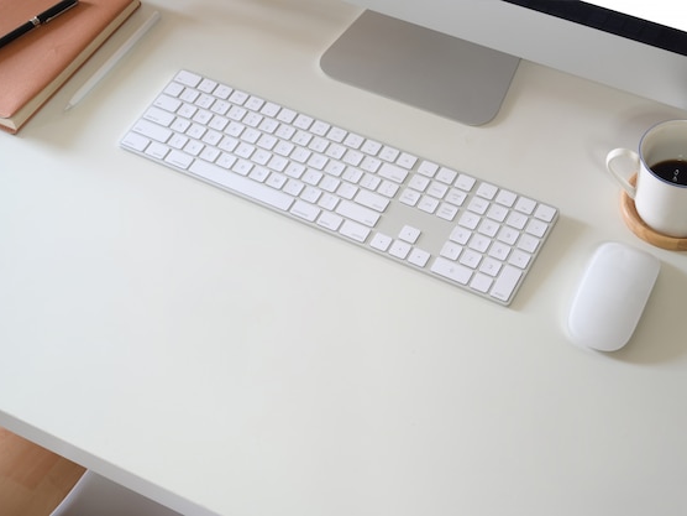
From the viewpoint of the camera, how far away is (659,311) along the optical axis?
32.5 inches

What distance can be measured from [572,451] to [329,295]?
0.25m

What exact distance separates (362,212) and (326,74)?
191 millimetres

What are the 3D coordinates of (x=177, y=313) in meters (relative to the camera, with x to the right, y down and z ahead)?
(-0.15, 0.05, 0.83)

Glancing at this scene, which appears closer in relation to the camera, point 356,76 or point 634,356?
point 634,356

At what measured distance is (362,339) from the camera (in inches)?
31.9

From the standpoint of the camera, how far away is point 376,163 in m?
0.92

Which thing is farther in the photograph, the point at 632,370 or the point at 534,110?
the point at 534,110

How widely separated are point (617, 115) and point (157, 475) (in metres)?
0.58

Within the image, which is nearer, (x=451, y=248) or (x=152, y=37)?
(x=451, y=248)

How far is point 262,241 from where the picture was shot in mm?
876

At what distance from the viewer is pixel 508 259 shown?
853 millimetres

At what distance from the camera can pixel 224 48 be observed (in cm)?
102

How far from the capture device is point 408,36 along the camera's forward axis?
103cm

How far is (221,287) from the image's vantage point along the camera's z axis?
845 mm

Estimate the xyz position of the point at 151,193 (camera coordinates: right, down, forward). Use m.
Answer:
(-0.19, -0.06, 0.91)

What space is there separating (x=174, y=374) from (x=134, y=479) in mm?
95

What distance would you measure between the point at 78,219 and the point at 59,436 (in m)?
0.23

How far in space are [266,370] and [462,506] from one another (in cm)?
20

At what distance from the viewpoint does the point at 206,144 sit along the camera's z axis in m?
0.94

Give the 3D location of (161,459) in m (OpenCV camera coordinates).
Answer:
(-0.15, 0.16, 0.75)
